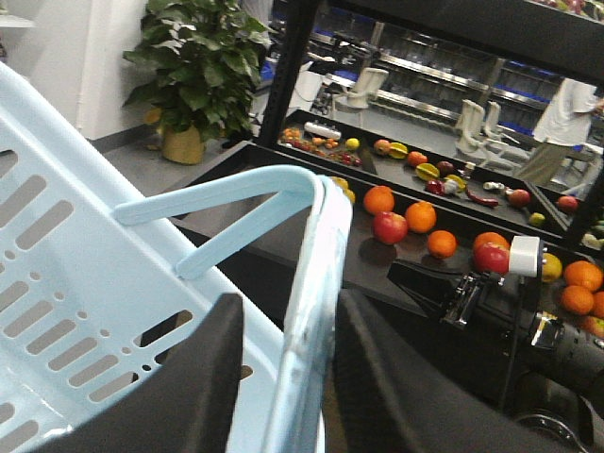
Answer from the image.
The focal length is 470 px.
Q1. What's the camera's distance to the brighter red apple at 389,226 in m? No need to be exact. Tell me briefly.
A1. Looks like 1.2 m.

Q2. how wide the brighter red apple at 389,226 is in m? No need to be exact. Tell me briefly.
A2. 0.1 m, roughly.

